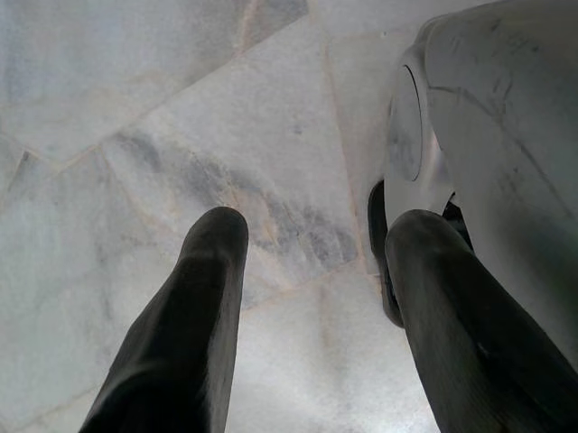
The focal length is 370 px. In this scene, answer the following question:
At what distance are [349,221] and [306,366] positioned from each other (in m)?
0.221

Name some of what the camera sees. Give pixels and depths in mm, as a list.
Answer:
- marble floor [135,117]: 540 mm

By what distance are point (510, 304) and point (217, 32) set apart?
0.545 m

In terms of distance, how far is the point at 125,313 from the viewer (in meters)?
0.561

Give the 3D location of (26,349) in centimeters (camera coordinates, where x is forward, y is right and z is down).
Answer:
(58.9, -42.3, 21.6)

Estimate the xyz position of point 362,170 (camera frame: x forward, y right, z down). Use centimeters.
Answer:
(50.1, 10.1, -6.2)

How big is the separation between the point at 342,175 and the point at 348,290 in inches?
6.38

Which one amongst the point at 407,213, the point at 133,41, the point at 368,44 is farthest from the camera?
the point at 133,41

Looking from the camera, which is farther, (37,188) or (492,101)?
(37,188)

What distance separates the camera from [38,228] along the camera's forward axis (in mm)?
574

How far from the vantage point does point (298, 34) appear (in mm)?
497

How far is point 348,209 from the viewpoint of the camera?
508 mm

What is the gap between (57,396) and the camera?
0.586 metres

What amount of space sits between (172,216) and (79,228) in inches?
6.09

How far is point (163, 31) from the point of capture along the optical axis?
1.716 feet

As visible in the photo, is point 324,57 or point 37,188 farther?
point 37,188

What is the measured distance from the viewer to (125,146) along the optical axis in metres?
0.546

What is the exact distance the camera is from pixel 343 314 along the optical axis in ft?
1.695
